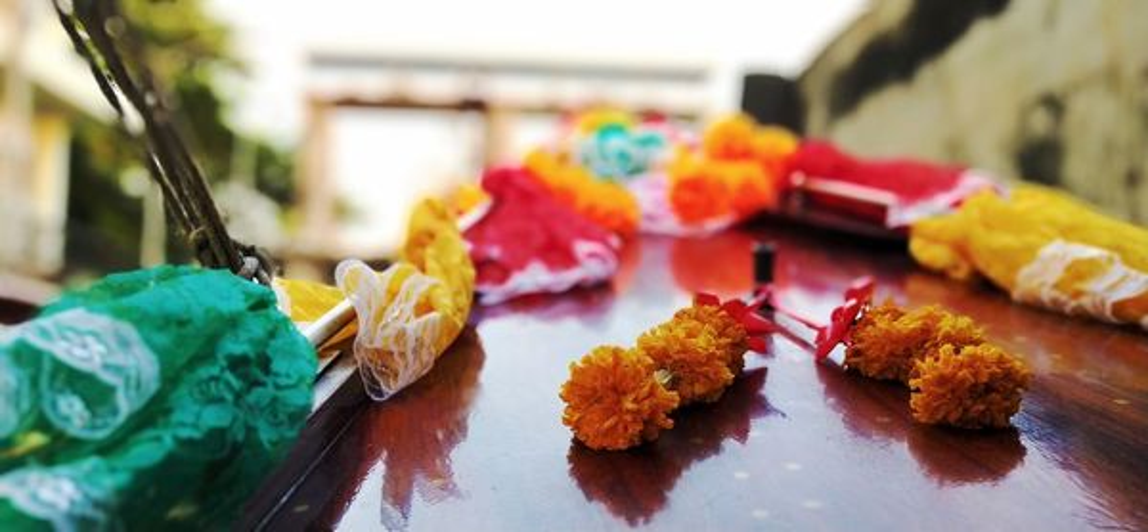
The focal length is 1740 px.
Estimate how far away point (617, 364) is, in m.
1.024
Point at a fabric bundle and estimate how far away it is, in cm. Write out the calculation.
Location: (1043, 253)
Edge pixels: (913, 224), (1147, 278)
Span in the image = sqrt((1147 - 913)^2 + (278 - 224)^2) = 240 px
Actual span ≈ 19.8 cm
Distance = focal length * actual span / span in the image = 1740 * 19.8 / 240 = 143.6 cm
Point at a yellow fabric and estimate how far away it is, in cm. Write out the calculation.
Location: (416, 259)
Edge pixels: (287, 312), (469, 259)
Span in the image = sqrt((469 - 287)^2 + (312 - 259)^2) = 190 px
Actual span ≈ 14.1 cm
Distance = focal length * actual span / span in the image = 1740 * 14.1 / 190 = 129.1 cm
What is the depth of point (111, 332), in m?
0.867
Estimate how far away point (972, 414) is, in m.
1.068
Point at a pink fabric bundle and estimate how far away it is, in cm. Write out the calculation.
Location: (534, 242)
Edge pixels: (475, 222), (615, 270)
Span in the image = sqrt((615 - 475)^2 + (270 - 222)^2) = 148 px
Actual span ≈ 13.3 cm
Distance = focal length * actual span / span in the image = 1740 * 13.3 / 148 = 156.4 cm
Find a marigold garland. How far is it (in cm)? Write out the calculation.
Location: (940, 364)
Edge pixels: (854, 326), (1018, 402)
Span in the image = sqrt((1018 - 854)^2 + (402 - 326)^2) = 181 px
Actual span ≈ 11.2 cm
Distance = focal length * actual span / span in the image = 1740 * 11.2 / 181 = 107.7 cm
